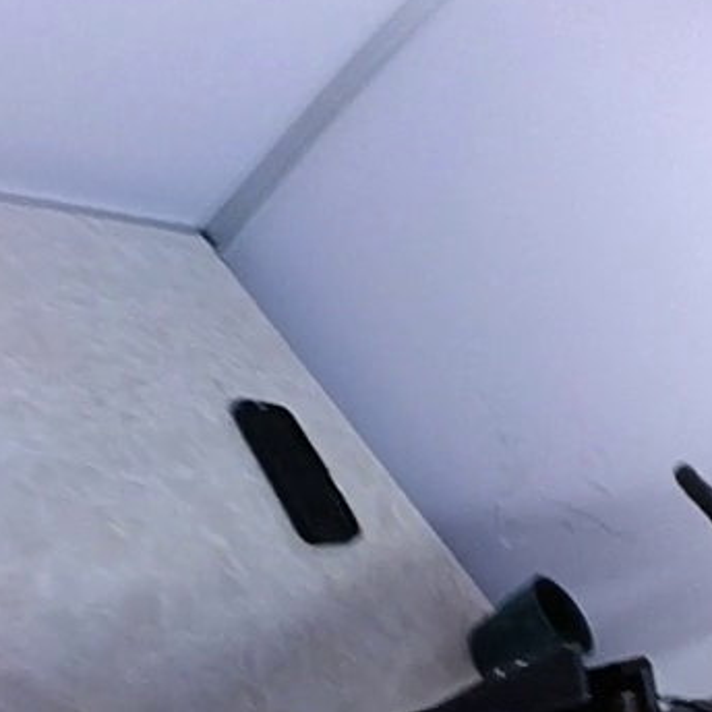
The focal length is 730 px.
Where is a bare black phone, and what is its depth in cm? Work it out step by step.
Position in the image: (319, 516)
Edges: (255, 400), (336, 542)
Apparent size = sqrt((336 - 255)**2 + (542 - 400)**2) = 163 px
Real size ~ 14.9 cm
Distance = focal length * real size / apparent size = 730 * 14.9 / 163 = 66.7 cm
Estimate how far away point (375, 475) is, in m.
0.761
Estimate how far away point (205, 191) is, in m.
0.869
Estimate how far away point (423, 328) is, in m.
0.835
